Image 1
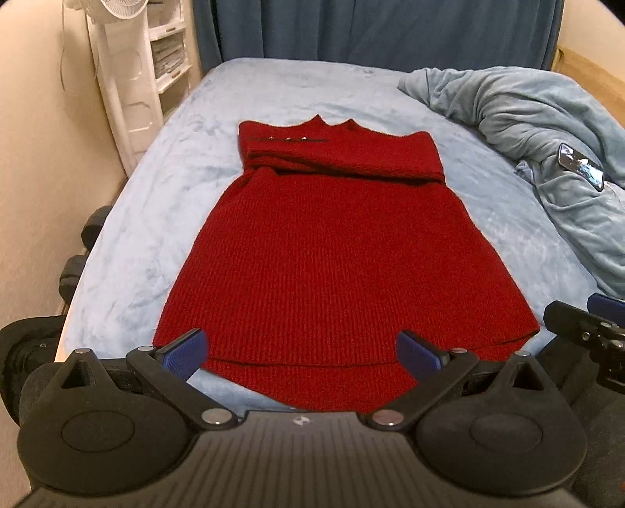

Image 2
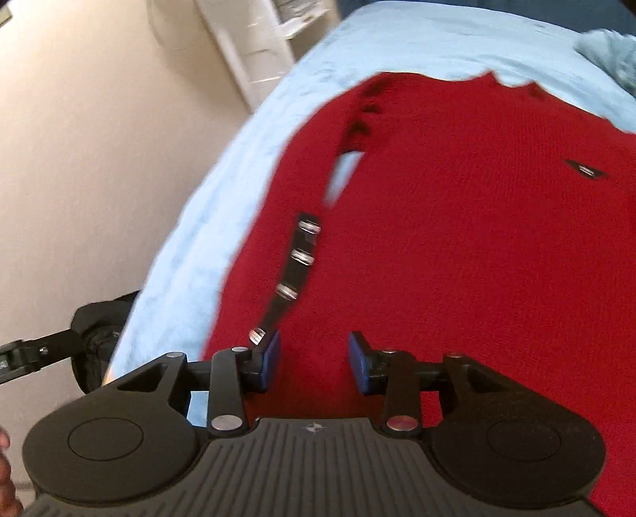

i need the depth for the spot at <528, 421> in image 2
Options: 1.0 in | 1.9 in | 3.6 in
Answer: 1.9 in
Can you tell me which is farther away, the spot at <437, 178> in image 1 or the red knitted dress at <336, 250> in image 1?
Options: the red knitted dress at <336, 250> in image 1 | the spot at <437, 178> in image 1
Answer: the spot at <437, 178> in image 1
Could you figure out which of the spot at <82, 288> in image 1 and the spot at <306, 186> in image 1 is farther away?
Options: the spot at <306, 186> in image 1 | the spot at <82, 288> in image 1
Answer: the spot at <306, 186> in image 1
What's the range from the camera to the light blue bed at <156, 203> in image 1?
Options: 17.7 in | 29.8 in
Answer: 17.7 in
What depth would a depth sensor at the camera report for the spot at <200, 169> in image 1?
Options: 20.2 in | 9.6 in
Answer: 20.2 in
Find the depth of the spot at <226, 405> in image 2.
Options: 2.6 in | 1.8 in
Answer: 2.6 in
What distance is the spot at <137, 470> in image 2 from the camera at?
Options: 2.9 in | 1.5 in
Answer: 1.5 in
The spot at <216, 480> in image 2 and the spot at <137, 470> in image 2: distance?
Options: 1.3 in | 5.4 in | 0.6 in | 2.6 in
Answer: 0.6 in
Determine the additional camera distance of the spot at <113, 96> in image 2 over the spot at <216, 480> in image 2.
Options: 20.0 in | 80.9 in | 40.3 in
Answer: 20.0 in
